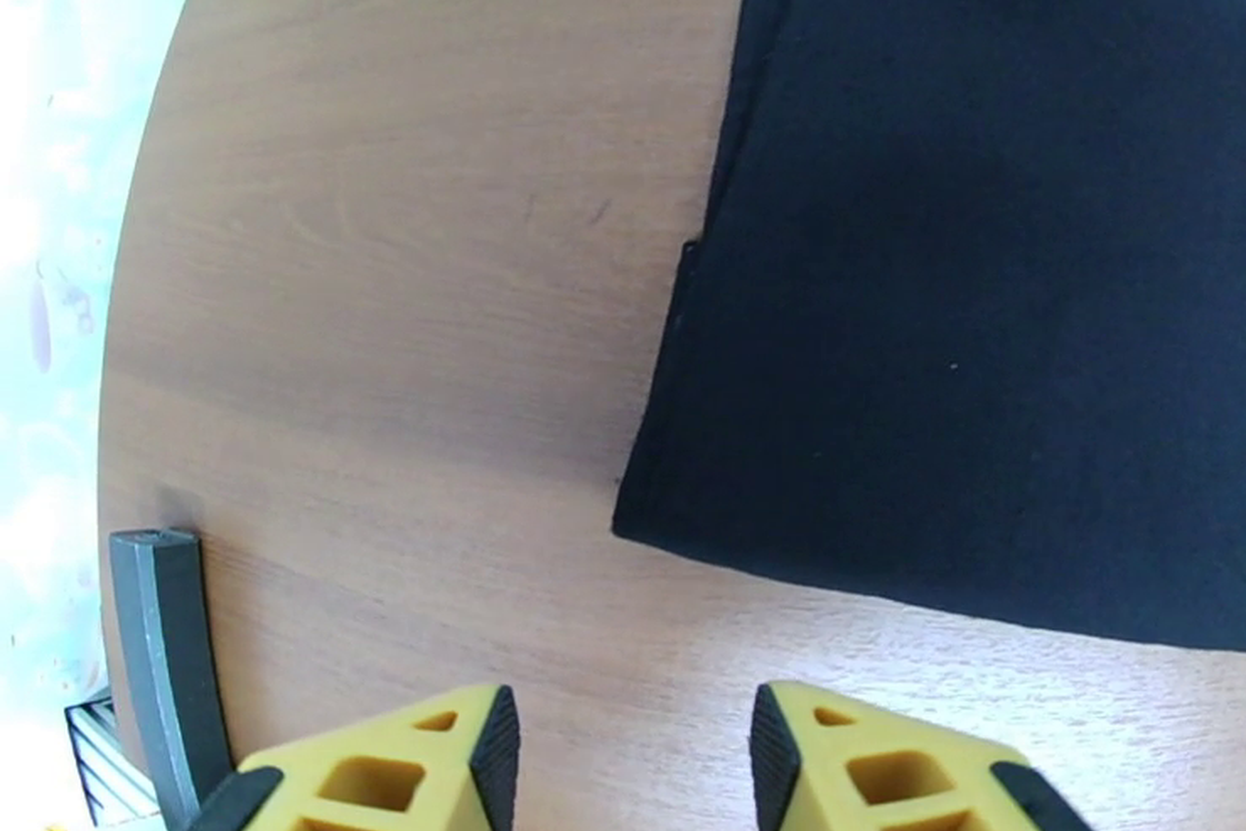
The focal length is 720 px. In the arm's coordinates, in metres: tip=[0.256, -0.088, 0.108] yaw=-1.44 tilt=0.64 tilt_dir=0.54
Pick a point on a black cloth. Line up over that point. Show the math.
Black cloth: pixel (1004, 353)
Going straight down, the gripper lands at: (756, 567)
Offset right in the image ≈ 0.067 m
Offset up in the image ≈ 0.056 m
Image right, in the arm's axes = (cos(yaw), sin(yaw)) = (cos(-1.44), sin(-1.44)) = (0.130, -0.991)
Image up, in the arm's axes = (-sin(yaw), cos(yaw)) = (0.991, 0.130)
Move = offset right × image right + offset up × image up = 0.067 × (0.130, -0.991) + 0.056 × (0.991, 0.130) = (0.064, -0.059) m
New position = tip + move = (0.256, -0.088) + (0.064, -0.059) = (0.320, -0.147) m
Distance to move = √(0.064² + (-0.059)²) = 0.087 m
Lined up to begin with (within 0.02 m)? 0.087 ≥ 0.02, so no
